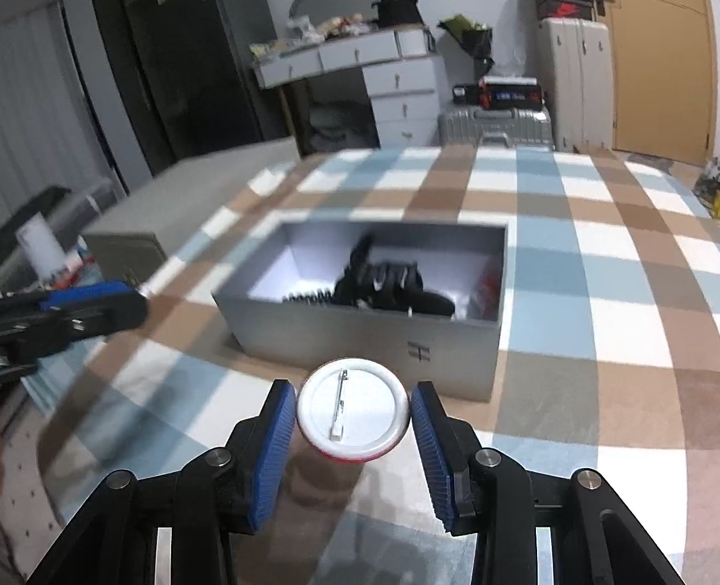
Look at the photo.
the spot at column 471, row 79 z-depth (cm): 158
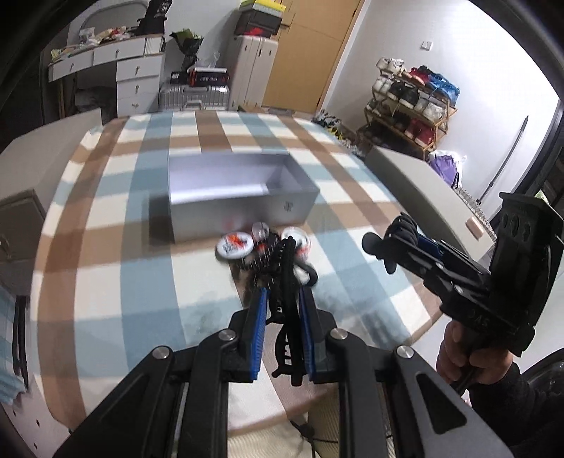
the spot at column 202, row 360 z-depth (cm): 6
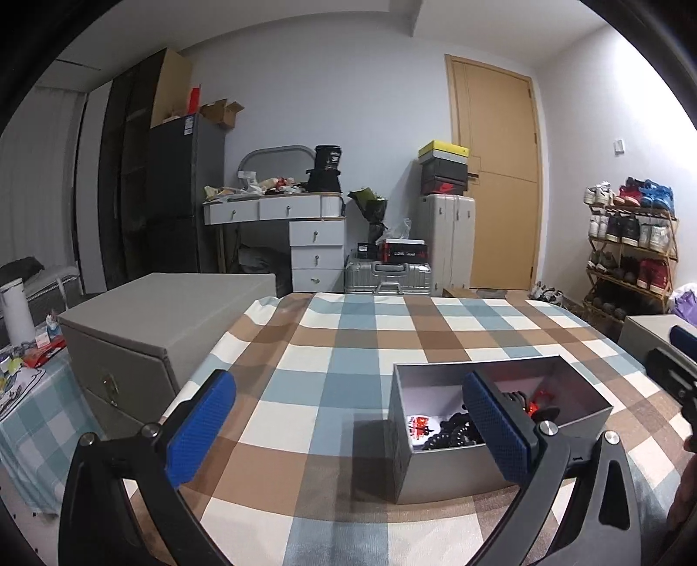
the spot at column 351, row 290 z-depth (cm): 145
